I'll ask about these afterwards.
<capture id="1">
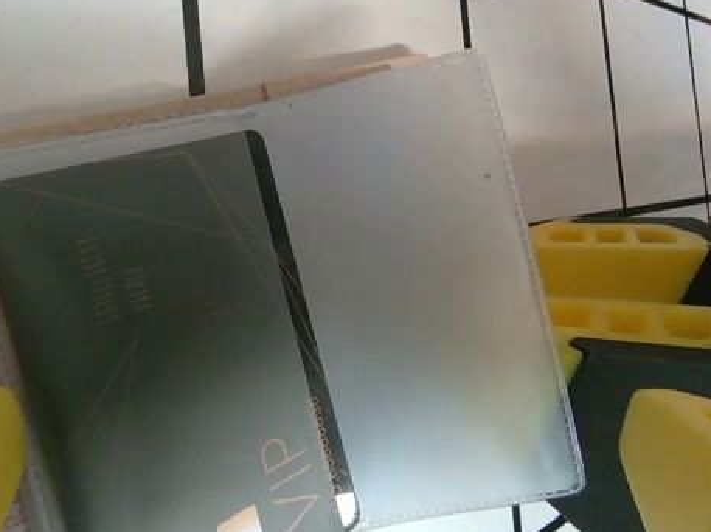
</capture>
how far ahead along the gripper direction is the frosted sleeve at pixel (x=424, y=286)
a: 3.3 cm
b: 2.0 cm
a
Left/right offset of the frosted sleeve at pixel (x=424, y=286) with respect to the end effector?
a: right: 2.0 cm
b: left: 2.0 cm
a
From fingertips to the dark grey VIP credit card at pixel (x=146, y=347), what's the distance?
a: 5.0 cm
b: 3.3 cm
b
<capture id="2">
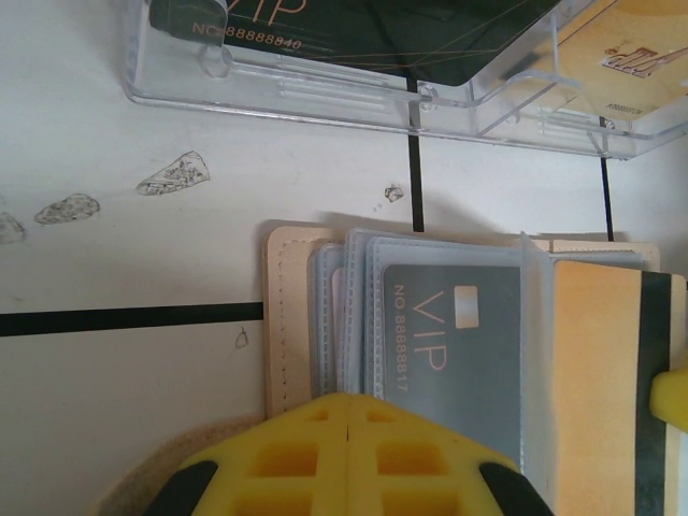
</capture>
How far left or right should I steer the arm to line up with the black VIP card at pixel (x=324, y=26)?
left: 0.6 cm
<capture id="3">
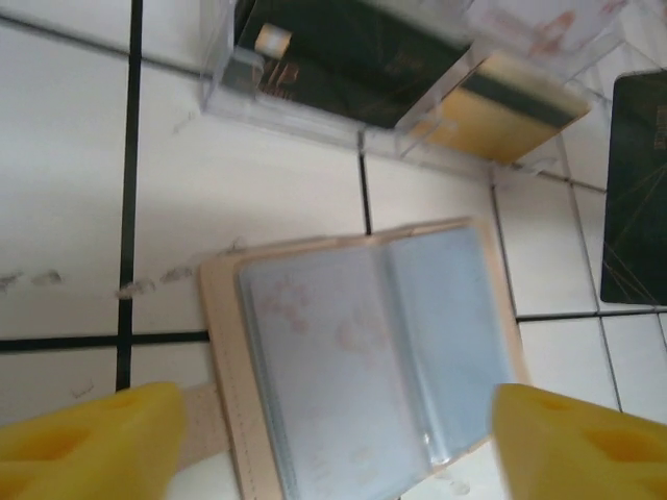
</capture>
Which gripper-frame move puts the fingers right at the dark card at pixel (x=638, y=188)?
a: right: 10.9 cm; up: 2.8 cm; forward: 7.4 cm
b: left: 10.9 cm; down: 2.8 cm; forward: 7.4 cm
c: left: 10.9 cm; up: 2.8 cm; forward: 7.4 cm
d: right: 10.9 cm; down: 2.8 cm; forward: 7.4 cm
a
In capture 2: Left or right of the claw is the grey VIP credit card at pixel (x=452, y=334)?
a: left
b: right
b
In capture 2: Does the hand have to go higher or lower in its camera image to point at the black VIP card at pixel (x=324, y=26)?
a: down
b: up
b
